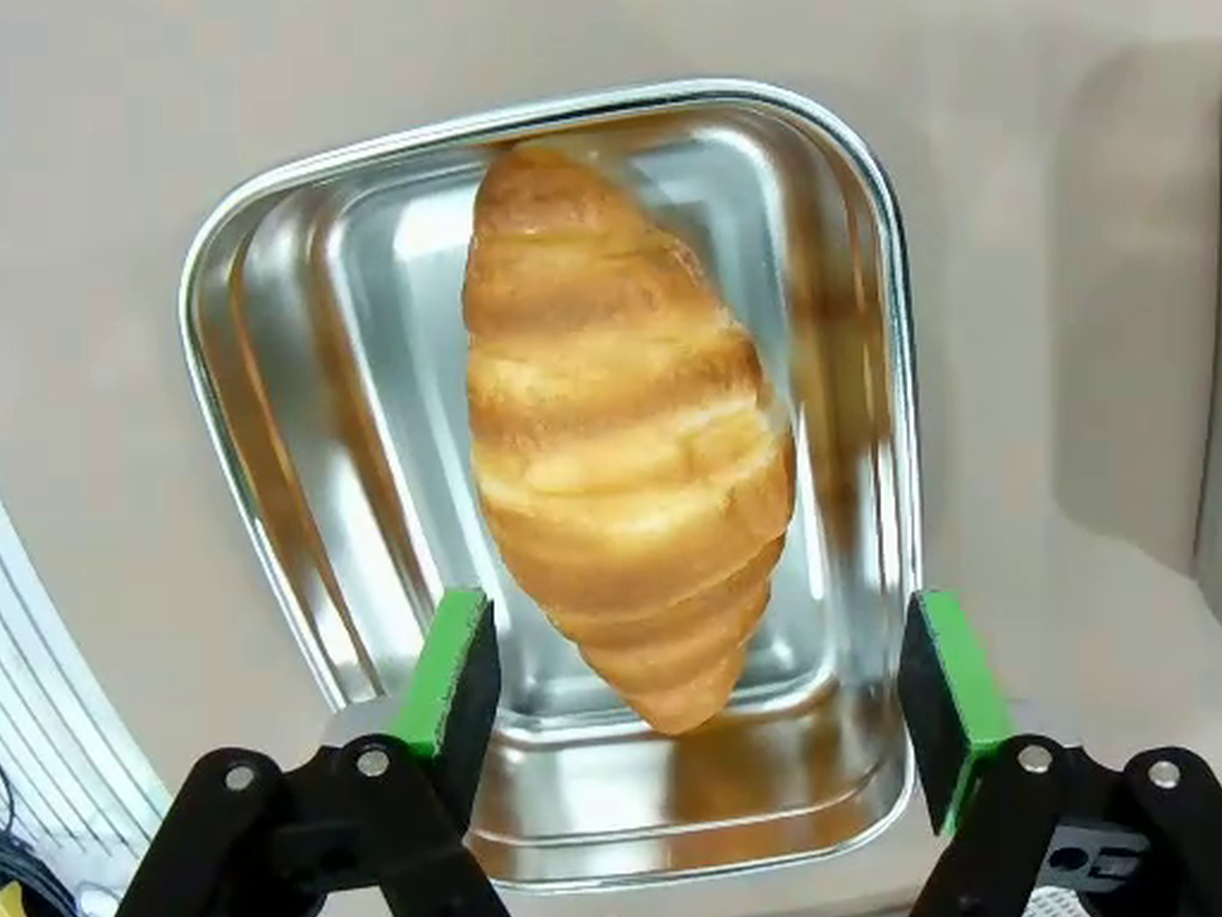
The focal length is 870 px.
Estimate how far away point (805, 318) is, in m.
0.194
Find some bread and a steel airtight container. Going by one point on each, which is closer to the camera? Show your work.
Bread: pixel (621, 423), depth ≈ 16.0 cm
Steel airtight container: pixel (554, 113), depth ≈ 12.6 cm
Compare the depths: 12.6 < 16.0
Closer to the camera: steel airtight container
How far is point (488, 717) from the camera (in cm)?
12.2
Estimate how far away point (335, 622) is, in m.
0.170
